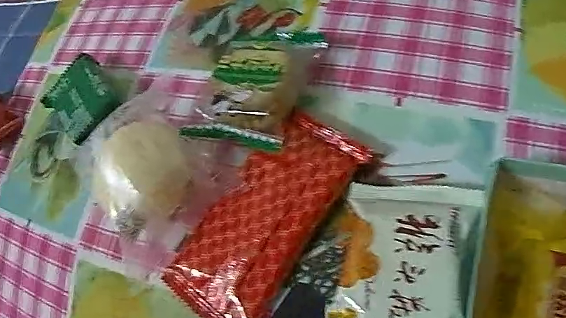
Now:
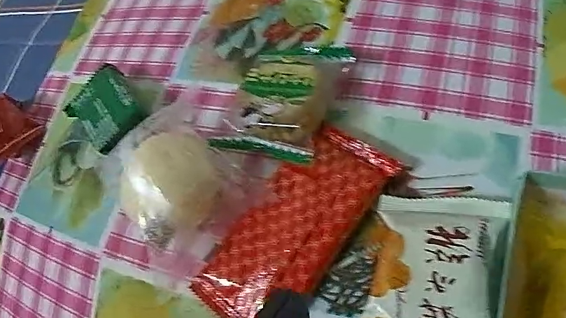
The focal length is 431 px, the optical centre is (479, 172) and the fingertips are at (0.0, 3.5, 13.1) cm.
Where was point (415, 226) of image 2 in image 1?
[385, 215]
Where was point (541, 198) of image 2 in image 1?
[515, 186]
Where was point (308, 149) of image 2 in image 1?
[277, 137]
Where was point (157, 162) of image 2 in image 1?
[129, 152]
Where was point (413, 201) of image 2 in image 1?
[384, 189]
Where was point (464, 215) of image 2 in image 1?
[435, 203]
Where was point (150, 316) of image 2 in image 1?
[124, 308]
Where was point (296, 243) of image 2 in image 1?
[266, 232]
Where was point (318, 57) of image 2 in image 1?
[290, 43]
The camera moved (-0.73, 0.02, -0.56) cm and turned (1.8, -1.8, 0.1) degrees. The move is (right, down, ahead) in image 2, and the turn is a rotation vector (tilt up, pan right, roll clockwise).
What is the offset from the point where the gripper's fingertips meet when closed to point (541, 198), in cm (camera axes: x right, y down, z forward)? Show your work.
Match in image 1: (515, 186)
Lens distortion: too large to triangulate
Estimated depth ≈ 20.9 cm
Right of the camera = (x − centre x) × depth / focal length = (541 − 479) × 20.9 / 431 = 3.0 cm
Down from the camera = (y − centre y) × depth / focal length = (198 − 172) × 20.9 / 431 = 1.3 cm
From the fingertips = (right, down, depth) − fingertips = (3.0, 1.3, 20.9) − (0.0, 3.5, 13.1) = (3.0, -2.2, 7.8) cm
Is that point where the fingertips would close? no
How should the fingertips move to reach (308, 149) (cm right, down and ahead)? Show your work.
Match in image 1: (277, 137)
Lens distortion: too large to triangulate
Estimated depth ≈ 20.7 cm
Right of the camera ≈ -8.7 cm
Down from the camera ≈ -1.2 cm
From the fingertips = (right, down, depth) − fingertips = (-8.7, -1.2, 20.7) − (0.0, 3.5, 13.1) = (-8.7, -4.7, 7.6) cm
Is that point where the fingertips would close? no
